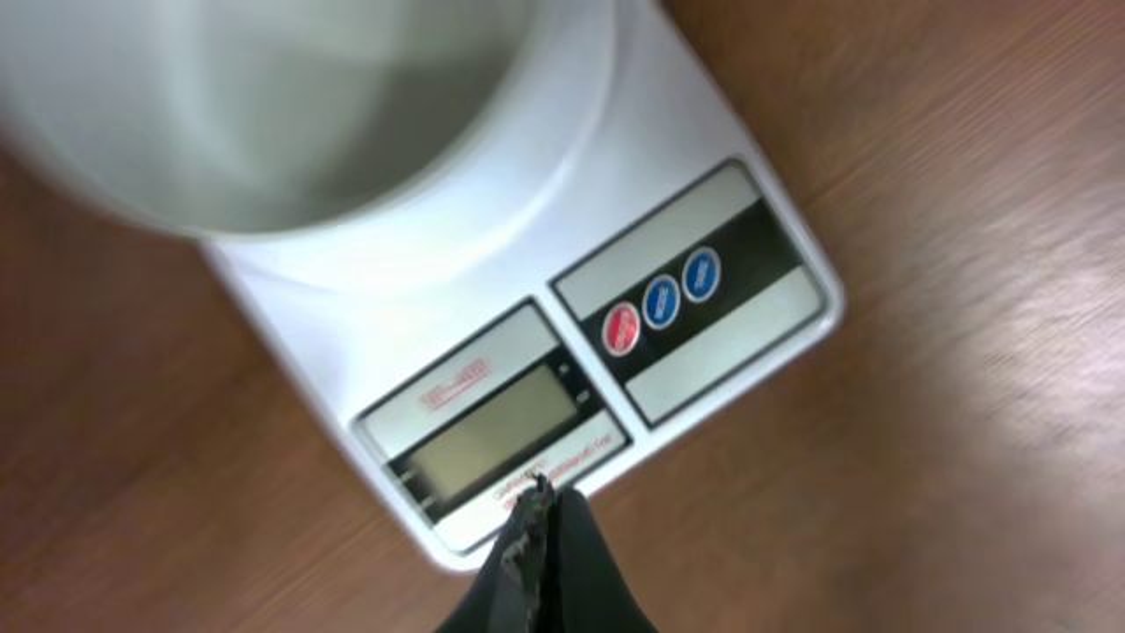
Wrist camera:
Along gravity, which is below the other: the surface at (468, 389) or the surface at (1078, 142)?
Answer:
the surface at (1078, 142)
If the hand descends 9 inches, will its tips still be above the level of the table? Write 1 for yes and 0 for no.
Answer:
0
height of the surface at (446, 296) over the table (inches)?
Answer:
around 0.9 inches
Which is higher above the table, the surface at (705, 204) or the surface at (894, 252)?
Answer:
the surface at (705, 204)
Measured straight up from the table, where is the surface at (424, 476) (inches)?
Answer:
around 0.7 inches
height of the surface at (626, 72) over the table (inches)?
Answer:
around 0.9 inches
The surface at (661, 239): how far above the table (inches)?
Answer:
around 0.8 inches
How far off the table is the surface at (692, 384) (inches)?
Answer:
around 0.6 inches
